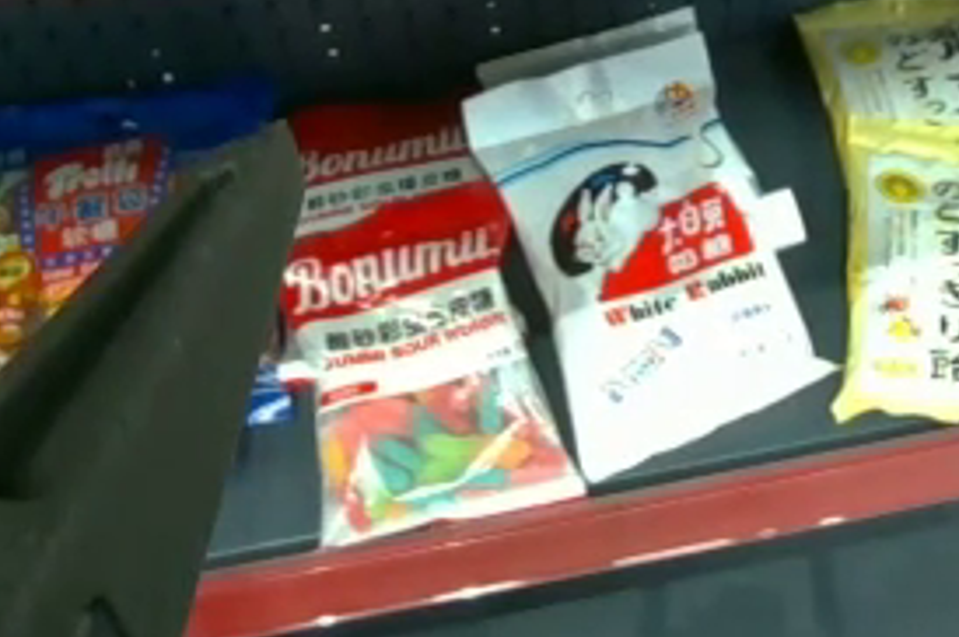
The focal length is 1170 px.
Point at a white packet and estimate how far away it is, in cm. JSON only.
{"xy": [607, 152], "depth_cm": 62.2}
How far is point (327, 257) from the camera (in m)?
0.60
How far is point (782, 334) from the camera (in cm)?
59.6
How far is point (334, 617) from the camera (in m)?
0.56
